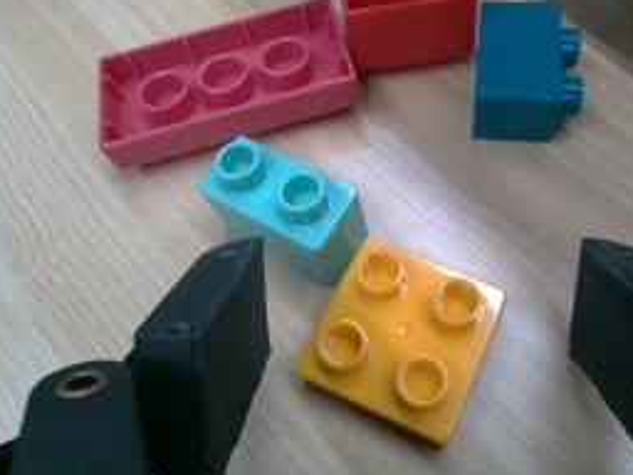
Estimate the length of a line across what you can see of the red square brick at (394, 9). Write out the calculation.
Physical size: about 3.2 cm
Edge pixels: (344, 9), (475, 9)
Size in pixels = 475 - 344 = 131 px
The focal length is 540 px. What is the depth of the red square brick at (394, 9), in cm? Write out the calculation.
Depth = focal length * physical size / size in pixels = 540 * 3.2 / 131 = 13.2 cm
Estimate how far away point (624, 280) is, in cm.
7.7
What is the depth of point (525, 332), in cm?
11.0
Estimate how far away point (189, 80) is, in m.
0.143
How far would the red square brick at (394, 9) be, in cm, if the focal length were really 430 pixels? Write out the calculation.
Depth = focal length * physical size / size in pixels = 430 * 3.2 / 131 = 10.5 cm
